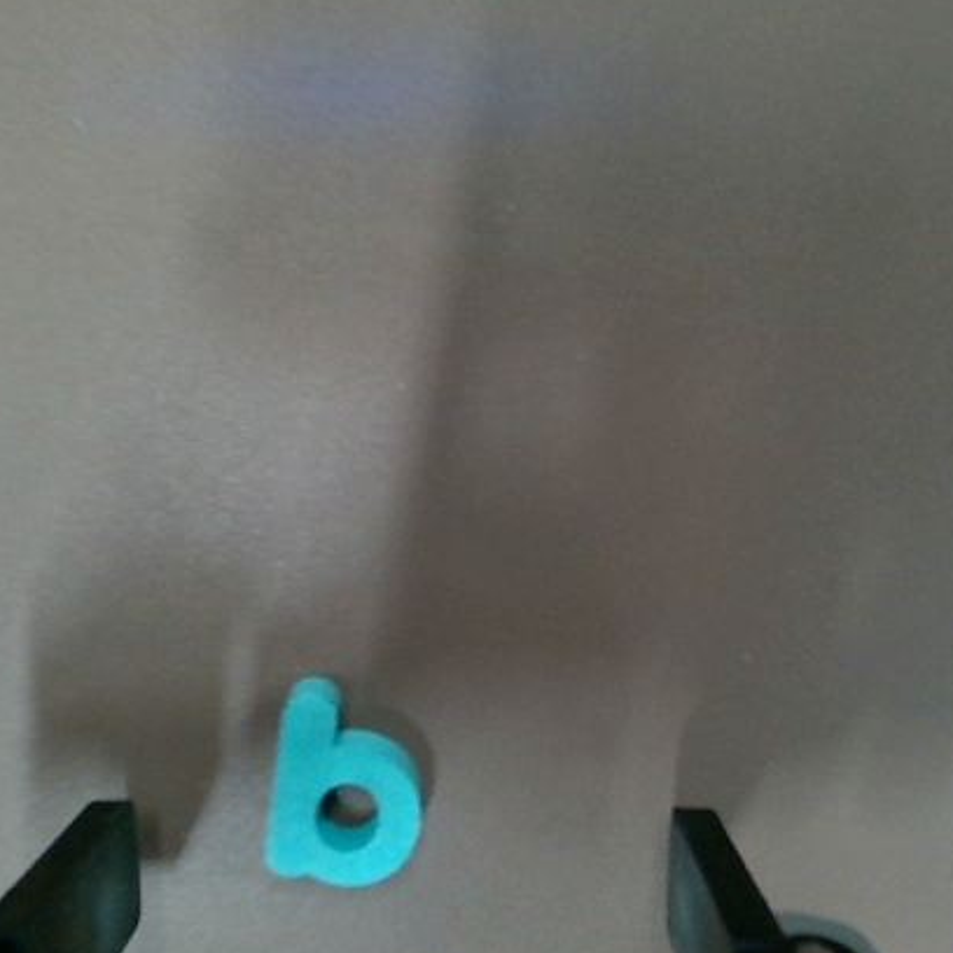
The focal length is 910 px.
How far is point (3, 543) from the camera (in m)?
0.15
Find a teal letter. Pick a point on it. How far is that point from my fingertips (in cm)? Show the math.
Where the fingertips would meet: pixel (411, 828), depth ≈ 16.4 cm
Teal letter: pixel (328, 757), depth ≈ 14.6 cm
Ahead = object depth - fingertip depth = 14.6 - 16.4 = -1.8 cm
Right of the fingertips ≈ -1.2 cm
Down from the fingertips ≈ -1.8 cm
Distance = √(ahead² + right² + down²) = √((-1.8)² + (-1.2)² + (-1.8)²) = 2.8 cm
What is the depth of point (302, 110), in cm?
13.9
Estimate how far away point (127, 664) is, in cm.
15.1
